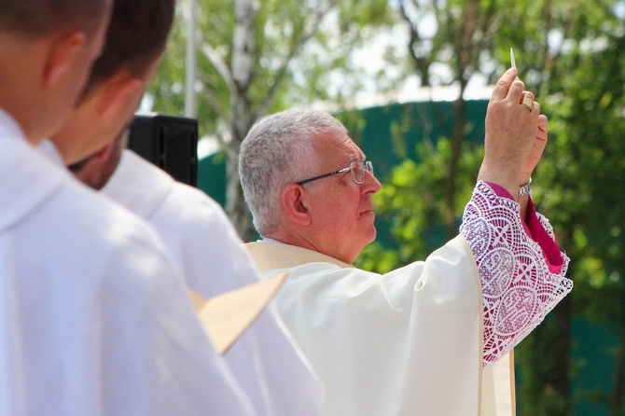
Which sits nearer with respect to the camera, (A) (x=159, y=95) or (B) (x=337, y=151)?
(B) (x=337, y=151)

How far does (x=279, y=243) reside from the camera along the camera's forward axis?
6.02m

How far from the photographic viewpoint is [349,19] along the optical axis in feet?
86.3

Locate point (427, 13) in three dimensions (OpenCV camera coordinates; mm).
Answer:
(1210, -2043, 21781)

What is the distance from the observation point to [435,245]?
20.1 m

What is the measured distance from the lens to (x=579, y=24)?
65.1 ft

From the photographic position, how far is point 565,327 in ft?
61.7

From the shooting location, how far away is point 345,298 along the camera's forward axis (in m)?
5.56

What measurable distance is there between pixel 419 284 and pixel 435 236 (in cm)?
1498

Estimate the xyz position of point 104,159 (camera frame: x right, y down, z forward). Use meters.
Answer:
(-0.28, -0.07, 2.83)

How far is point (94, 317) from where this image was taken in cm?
194

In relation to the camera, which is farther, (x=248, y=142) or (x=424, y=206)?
(x=424, y=206)

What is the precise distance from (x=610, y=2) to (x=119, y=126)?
1839 centimetres

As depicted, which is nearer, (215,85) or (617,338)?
(617,338)

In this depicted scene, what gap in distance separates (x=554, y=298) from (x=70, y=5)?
136 inches

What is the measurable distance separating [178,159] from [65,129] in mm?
4365

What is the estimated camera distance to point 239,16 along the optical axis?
21.7 m

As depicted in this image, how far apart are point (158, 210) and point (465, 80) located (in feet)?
59.9

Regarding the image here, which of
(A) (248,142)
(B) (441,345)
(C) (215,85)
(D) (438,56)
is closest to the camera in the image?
(B) (441,345)

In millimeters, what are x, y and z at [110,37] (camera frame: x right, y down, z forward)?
(-223, -188, 2289)

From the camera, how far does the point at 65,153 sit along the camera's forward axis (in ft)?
7.77

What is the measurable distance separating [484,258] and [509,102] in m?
0.42

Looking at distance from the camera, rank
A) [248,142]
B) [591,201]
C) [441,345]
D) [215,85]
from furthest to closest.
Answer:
[215,85] → [591,201] → [248,142] → [441,345]
